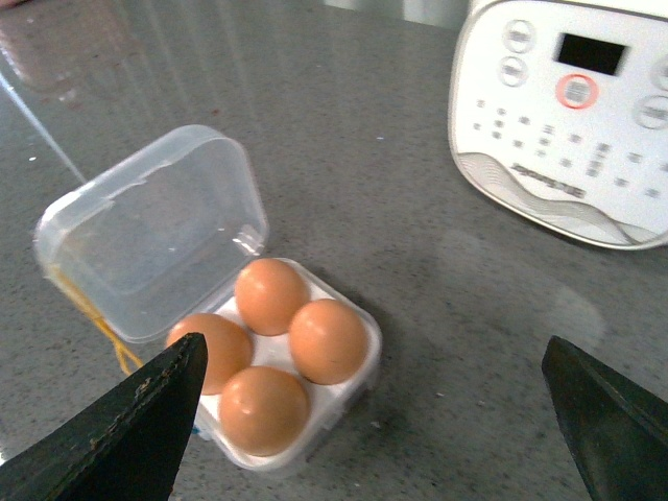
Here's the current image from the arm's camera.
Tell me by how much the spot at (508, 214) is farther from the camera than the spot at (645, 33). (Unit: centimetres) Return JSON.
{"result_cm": 13.4}
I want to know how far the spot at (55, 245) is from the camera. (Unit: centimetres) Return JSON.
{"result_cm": 16.0}
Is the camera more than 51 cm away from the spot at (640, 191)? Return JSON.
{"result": false}
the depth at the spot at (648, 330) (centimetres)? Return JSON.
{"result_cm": 23.6}
